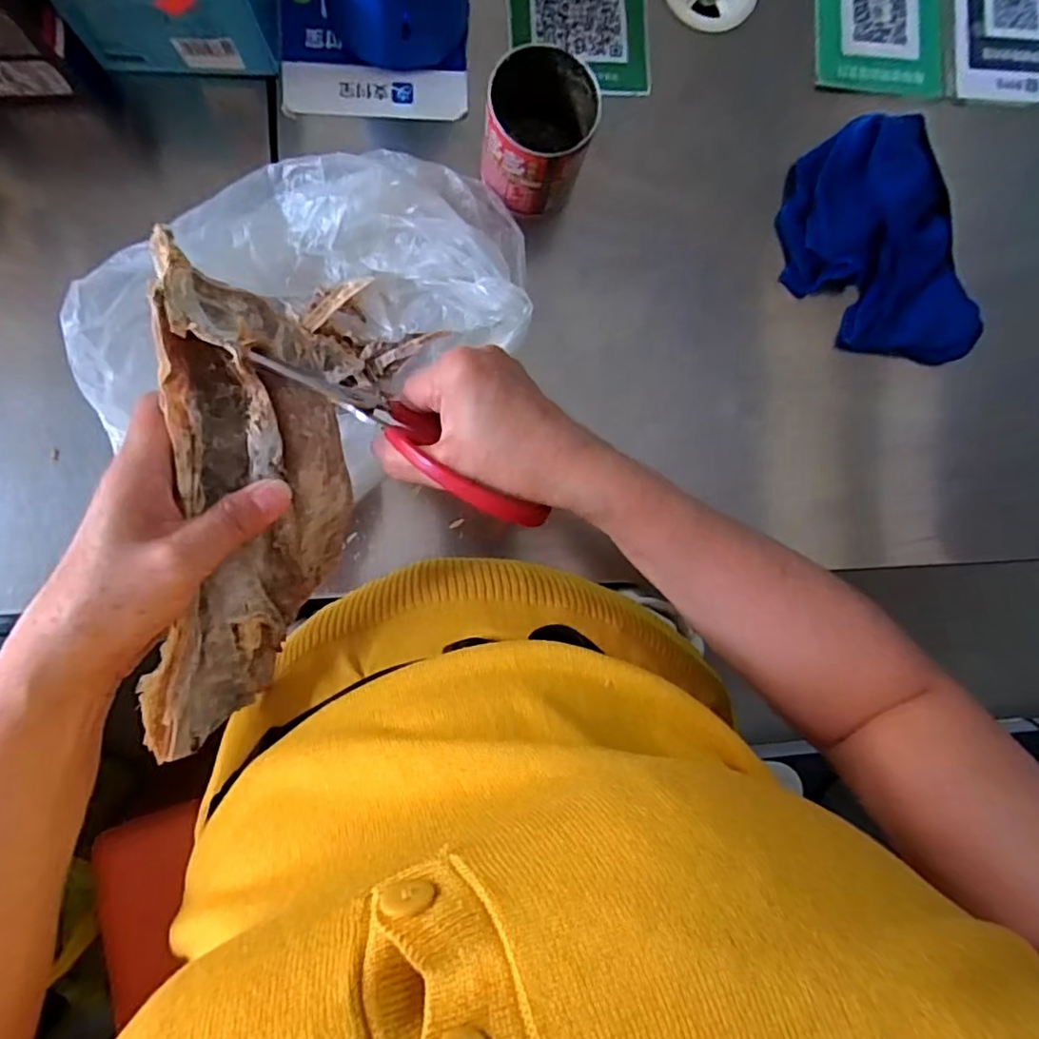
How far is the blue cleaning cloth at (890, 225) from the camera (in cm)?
43.1
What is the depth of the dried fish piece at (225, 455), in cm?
29.0
